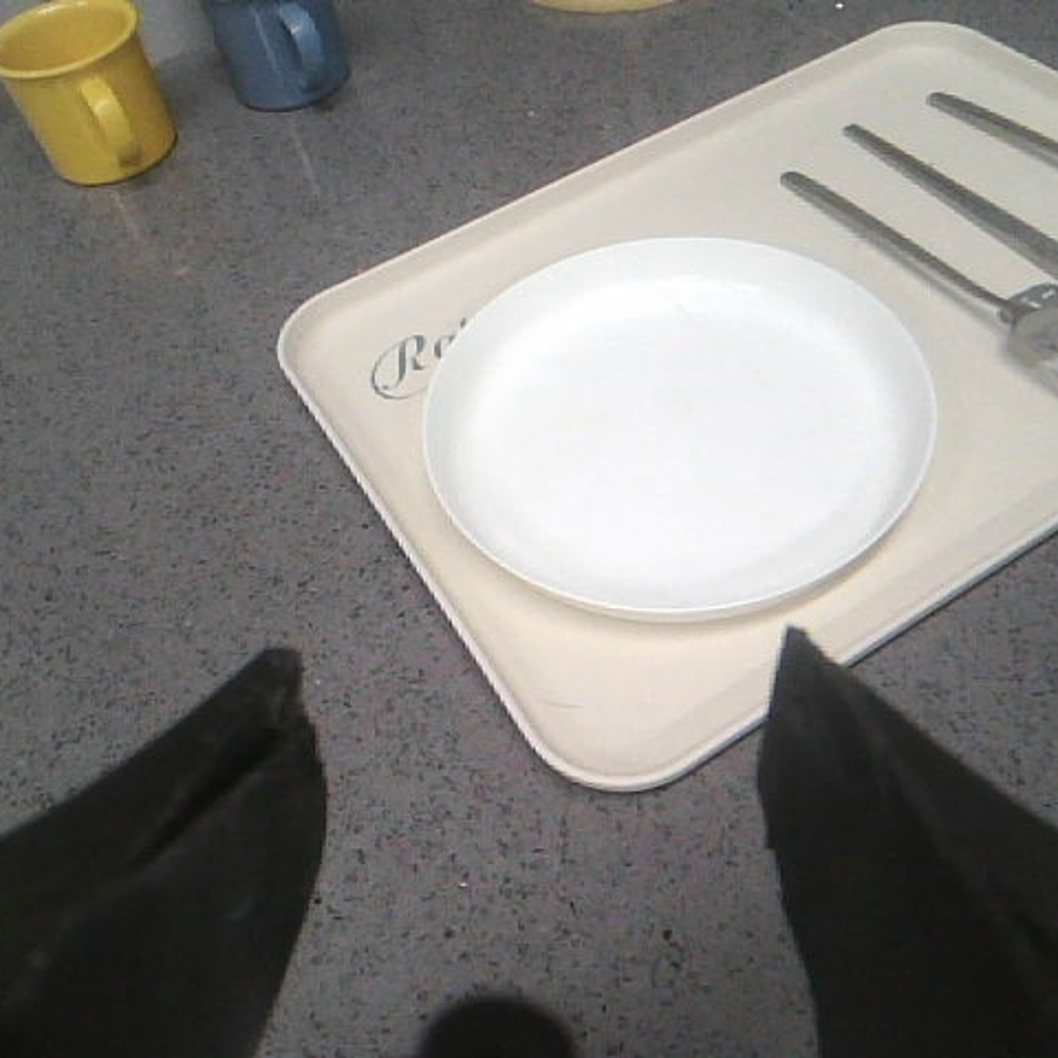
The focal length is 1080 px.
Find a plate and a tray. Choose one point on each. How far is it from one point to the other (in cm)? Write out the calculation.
Plate: pixel (677, 428), depth ≈ 40.6 cm
Tray: pixel (624, 704), depth ≈ 34.0 cm
Gap in the image plane ≈ 9.3 cm
Depth gap = 40.6 − 34.0 = 6.6 cm
Straight-line distance = √(gap in the image plane² + depth gap²) = √(9.3² + 6.6²) = 11.4 cm
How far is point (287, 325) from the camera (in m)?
0.455
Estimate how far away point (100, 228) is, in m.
0.545
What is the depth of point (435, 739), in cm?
34.1
